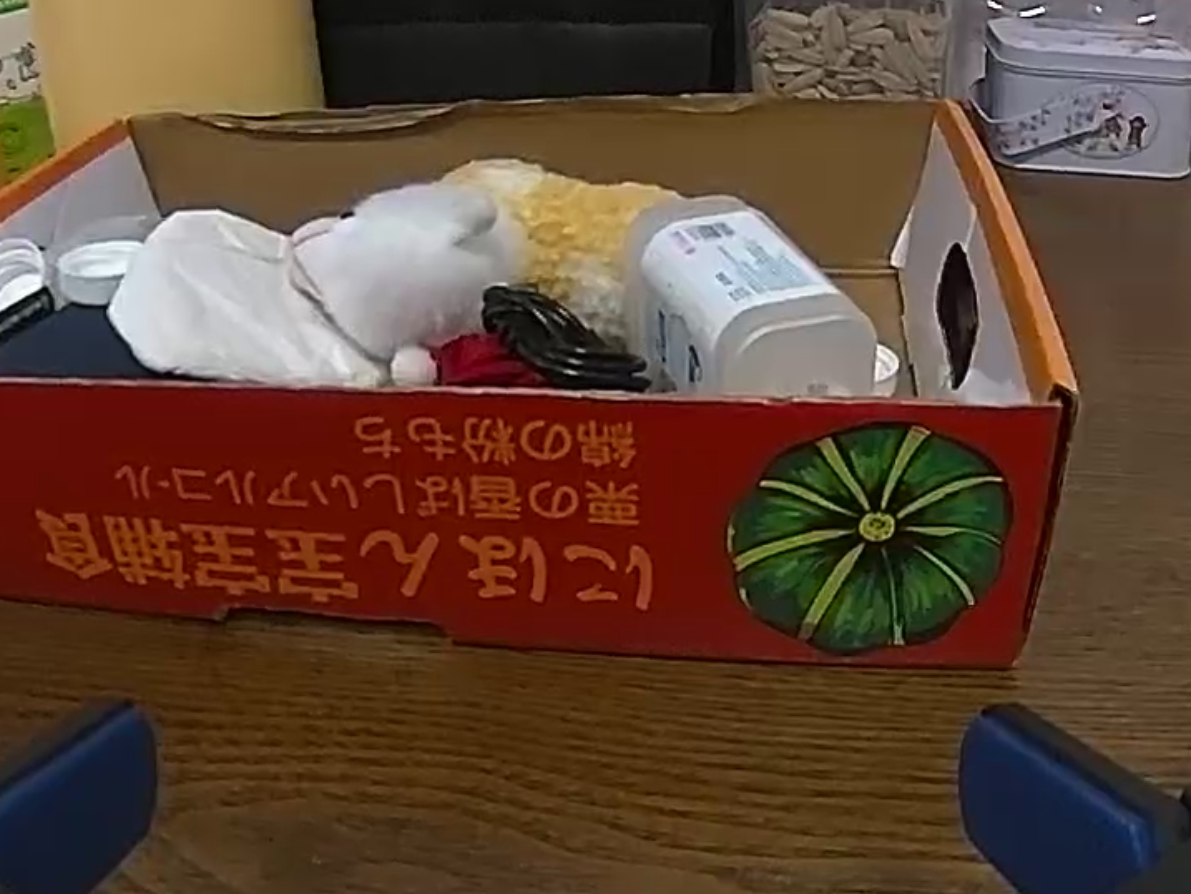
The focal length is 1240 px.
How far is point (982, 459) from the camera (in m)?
0.24
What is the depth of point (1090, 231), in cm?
49.9
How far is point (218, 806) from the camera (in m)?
0.24
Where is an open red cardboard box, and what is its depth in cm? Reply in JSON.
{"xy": [294, 507], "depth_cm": 27.2}
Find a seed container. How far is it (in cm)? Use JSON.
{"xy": [843, 17], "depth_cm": 56.4}
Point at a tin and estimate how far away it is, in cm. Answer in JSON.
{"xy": [1090, 93], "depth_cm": 54.4}
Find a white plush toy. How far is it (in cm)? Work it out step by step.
Position in the image: (392, 243)
Endpoints: (341, 333), (472, 188)
Apparent size = √((472 − 341)² + (333 − 188)²) = 195 px
True size ≈ 5.5 cm
Distance from the camera = focal length × true size ÷ apparent size = 1240 × 5.5 ÷ 195 = 35.0 cm
